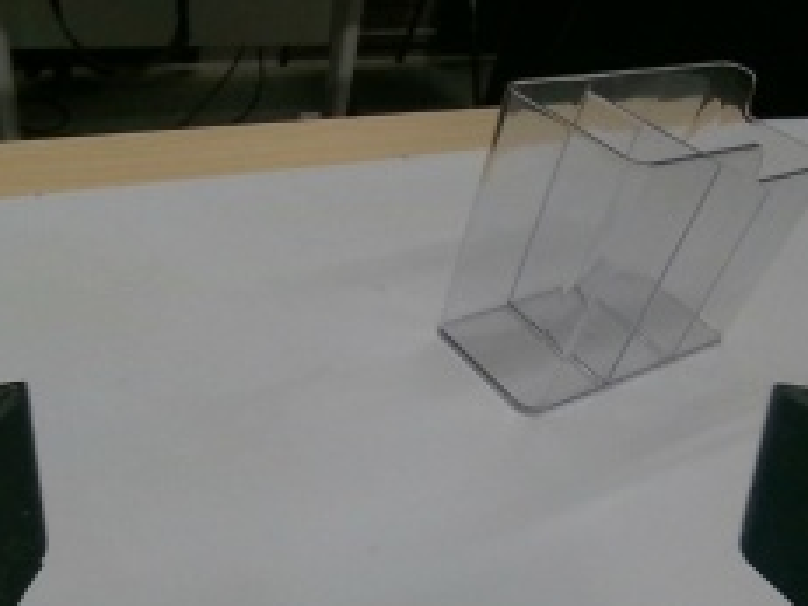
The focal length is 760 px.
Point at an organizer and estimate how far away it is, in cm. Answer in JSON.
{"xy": [624, 232], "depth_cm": 23.3}
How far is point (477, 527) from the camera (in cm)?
24.2
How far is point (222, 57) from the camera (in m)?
2.080
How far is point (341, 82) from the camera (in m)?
1.773
